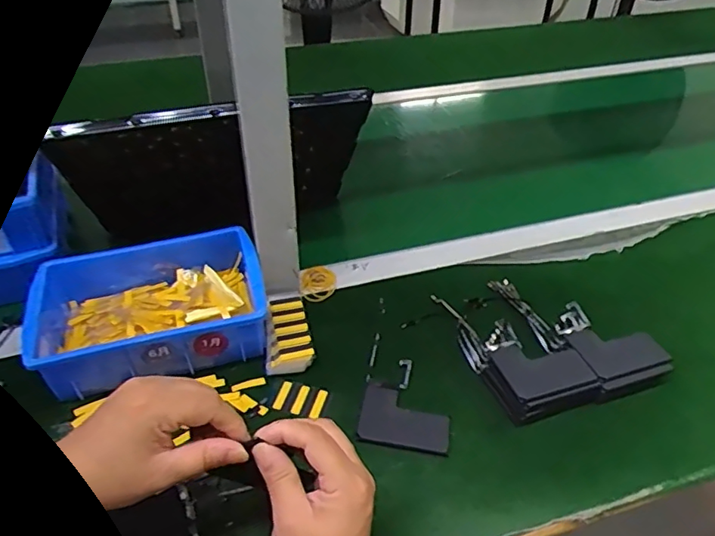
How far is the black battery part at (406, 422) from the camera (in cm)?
47.0
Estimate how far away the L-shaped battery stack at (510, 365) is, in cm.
51.9
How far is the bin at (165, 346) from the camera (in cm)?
51.9
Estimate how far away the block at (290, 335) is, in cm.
53.3
